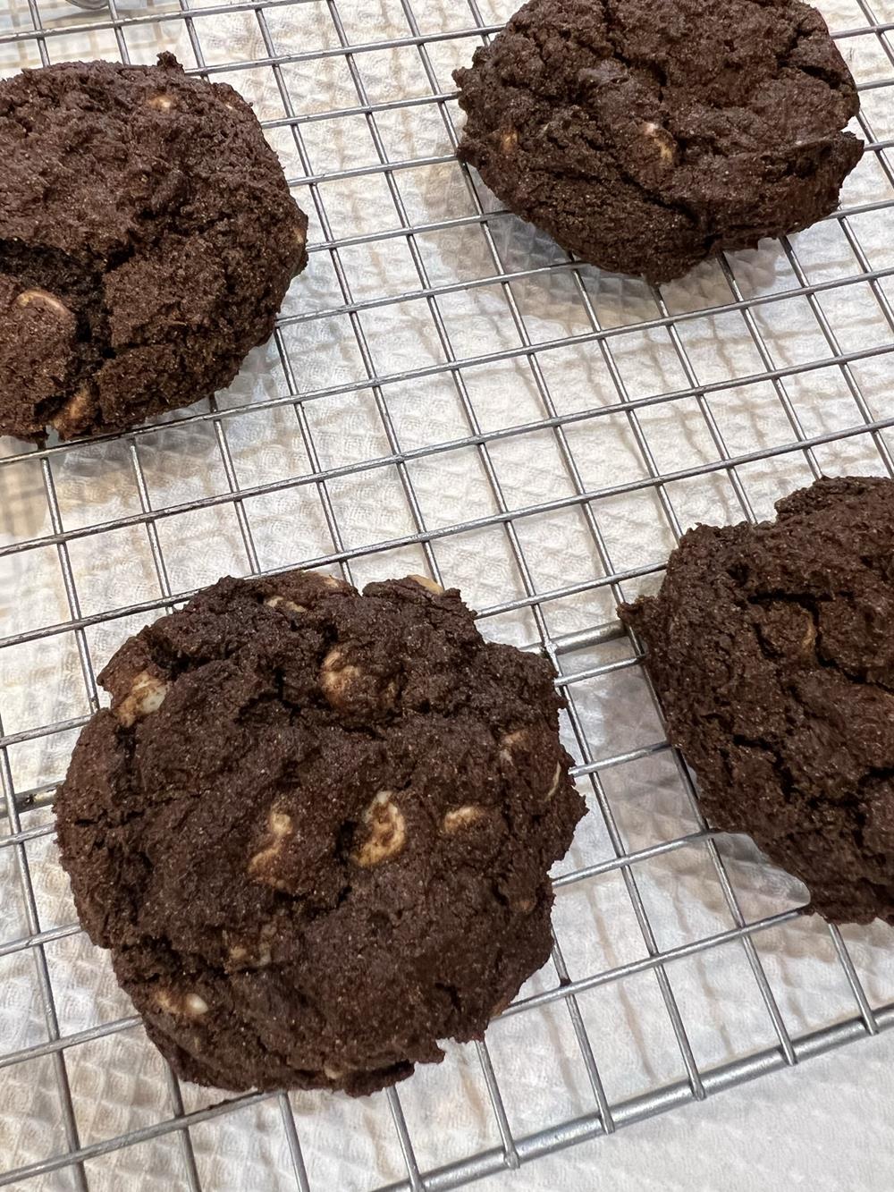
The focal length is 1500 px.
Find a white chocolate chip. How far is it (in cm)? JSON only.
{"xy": [382, 831], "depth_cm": 20.4}
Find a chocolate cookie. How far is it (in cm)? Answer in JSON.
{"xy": [317, 829], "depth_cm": 20.2}
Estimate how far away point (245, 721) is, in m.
0.209
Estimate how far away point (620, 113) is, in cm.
24.8
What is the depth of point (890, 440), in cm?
26.9
